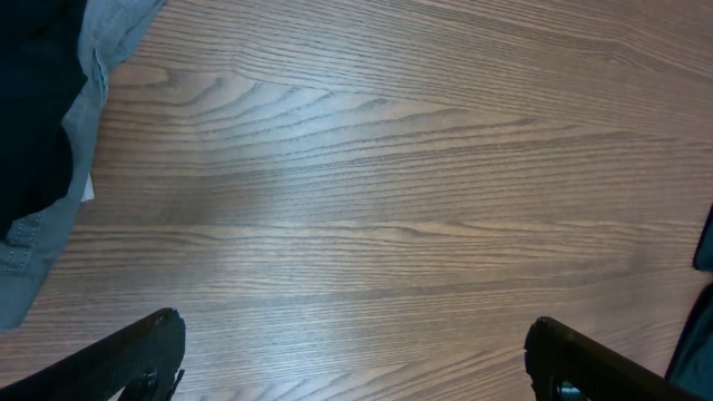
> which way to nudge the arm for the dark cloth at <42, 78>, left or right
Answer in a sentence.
In this image, the dark cloth at <42, 78> sits on the gripper's left.
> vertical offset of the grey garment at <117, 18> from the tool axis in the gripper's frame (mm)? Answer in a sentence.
Relative to where the jaws point in the wrist view, the grey garment is 76 mm up.
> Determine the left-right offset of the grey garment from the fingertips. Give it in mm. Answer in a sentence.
The off-center distance of the grey garment from the gripper centerline is 143 mm left.
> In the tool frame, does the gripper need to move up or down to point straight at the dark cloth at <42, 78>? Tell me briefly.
Move up.
